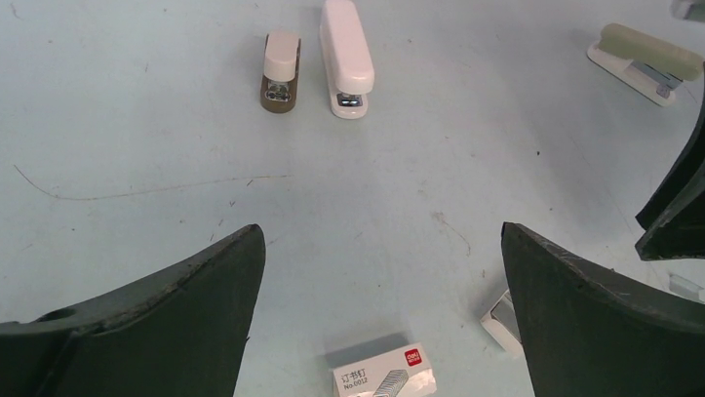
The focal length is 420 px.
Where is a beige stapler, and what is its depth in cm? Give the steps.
Pixel: (646, 51)
Edge pixels: (599, 40), (682, 81)
Apparent size = sqrt((682 - 599)^2 + (81 - 40)^2) = 93 px
Actual size ≈ 9.3 cm
Distance = focal length * actual size / apparent size = 420 * 9.3 / 93 = 42.0 cm
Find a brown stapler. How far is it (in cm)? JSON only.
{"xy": [282, 71], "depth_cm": 29.7}
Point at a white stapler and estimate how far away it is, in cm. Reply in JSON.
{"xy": [345, 58], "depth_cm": 31.0}
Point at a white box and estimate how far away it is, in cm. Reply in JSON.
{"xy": [382, 378], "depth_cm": 22.8}
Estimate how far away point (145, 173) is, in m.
0.28
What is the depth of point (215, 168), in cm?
28.9
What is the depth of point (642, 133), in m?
0.42
